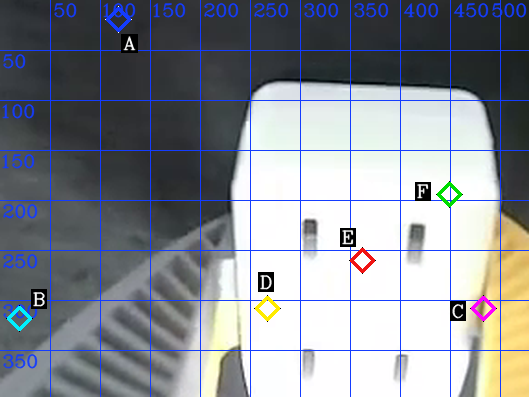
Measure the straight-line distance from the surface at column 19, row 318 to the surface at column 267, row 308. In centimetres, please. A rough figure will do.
It comes to 4 centimeters.
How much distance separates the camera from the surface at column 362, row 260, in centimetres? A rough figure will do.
I'd say 11 centimeters.
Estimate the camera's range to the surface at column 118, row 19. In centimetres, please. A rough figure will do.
The depth is 10 centimeters.
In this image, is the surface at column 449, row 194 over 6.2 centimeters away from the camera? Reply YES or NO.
YES
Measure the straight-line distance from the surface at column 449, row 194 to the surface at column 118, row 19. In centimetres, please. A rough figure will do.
Somewhere around 5 centimeters.
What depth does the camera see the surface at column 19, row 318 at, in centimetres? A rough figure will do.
I'd say 14 centimeters.
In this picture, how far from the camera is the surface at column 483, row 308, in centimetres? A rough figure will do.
Its depth is about 11 centimeters.
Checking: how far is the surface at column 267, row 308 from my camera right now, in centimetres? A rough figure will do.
11 centimeters or so.
